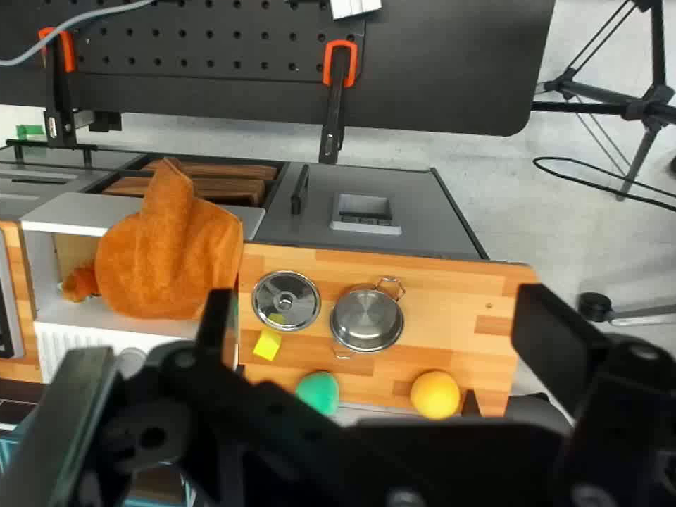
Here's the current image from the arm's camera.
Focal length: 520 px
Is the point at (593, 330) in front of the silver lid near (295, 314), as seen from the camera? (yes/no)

Yes.

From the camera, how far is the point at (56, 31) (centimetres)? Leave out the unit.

70.0

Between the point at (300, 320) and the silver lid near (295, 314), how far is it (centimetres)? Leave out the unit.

1.1

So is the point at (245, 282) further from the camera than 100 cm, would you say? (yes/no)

No.

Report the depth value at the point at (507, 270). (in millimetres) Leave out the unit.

704

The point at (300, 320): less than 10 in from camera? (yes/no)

No.

